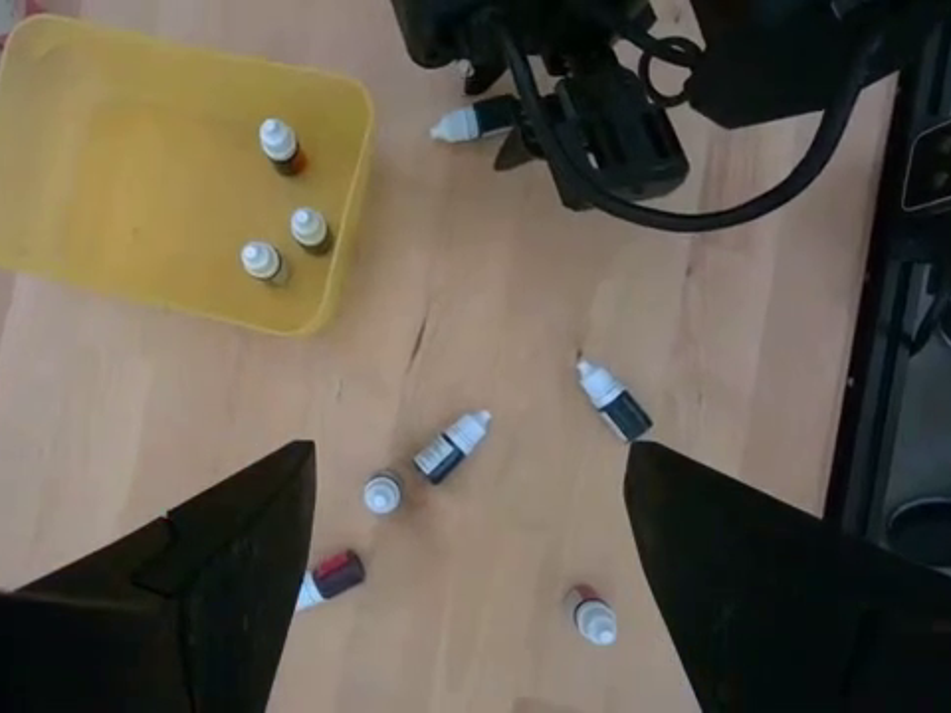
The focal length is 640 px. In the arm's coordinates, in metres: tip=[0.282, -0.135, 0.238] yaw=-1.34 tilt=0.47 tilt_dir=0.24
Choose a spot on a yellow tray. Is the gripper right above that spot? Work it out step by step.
Yellow tray: at (123, 189)
Going straight down, the gripper lands at: (422, 451)
Gap right in the picture ≈ -0.174 m
Gap up in the picture ≈ 0.152 m
Picture right, in the arm's axes = (cos(yaw), sin(yaw)) = (cos(-1.34), sin(-1.34)) = (0.229, -0.973)
Picture up, in the arm's axes = (-sin(yaw), cos(yaw)) = (0.973, 0.229)
Move = gap right × picture right + gap up × picture up = -0.174 × (0.229, -0.973) + 0.152 × (0.973, 0.229) = (0.108, 0.204) m
Target = tip + move = (0.282, -0.135) + (0.108, 0.204) = (0.390, 0.069) m
Length of the move = √(0.108² + 0.204²) = 0.231 m
Lined up (within 0.02 m)? 0.231 ≥ 0.02, so no
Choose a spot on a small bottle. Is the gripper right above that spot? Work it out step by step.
Small bottle: at (436, 462)
Going straight down, the gripper lands at: (422, 451)
Gap right in the picture ≈ 0.007 m
Gap up in the picture ≈ -0.006 m
Picture right, in the arm's axes = (cos(yaw), sin(yaw)) = (cos(-1.34), sin(-1.34)) = (0.229, -0.973)
Picture up, in the arm's axes = (-sin(yaw), cos(yaw)) = (0.973, 0.229)
Move = gap right × picture right + gap up × picture up = 0.007 × (0.229, -0.973) + (-0.006) × (0.973, 0.229) = (-0.004, -0.008) m
Target = tip + move = (0.282, -0.135) + (-0.004, -0.008) = (0.278, -0.143) m
Length of the move = √((-0.004)² + (-0.008)²) = 0.009 m
Lined up (within 0.02 m)? 0.009 < 0.02, so yes
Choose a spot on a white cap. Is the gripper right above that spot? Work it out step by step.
White cap: at (278, 135)
Going straight down, the gripper lands at: (422, 451)
Gap right in the picture ≈ -0.073 m
Gap up in the picture ≈ 0.160 m
Picture right, in the arm's axes = (cos(yaw), sin(yaw)) = (cos(-1.34), sin(-1.34)) = (0.229, -0.973)
Picture up, in the arm's axes = (-sin(yaw), cos(yaw)) = (0.973, 0.229)
Move = gap right × picture right + gap up × picture up = -0.073 × (0.229, -0.973) + 0.160 × (0.973, 0.229) = (0.139, 0.108) m
Target = tip + move = (0.282, -0.135) + (0.139, 0.108) = (0.421, -0.027) m
Length of the move = √(0.139² + 0.108²) = 0.176 m
Lined up (within 0.02 m)? 0.176 ≥ 0.02, so no
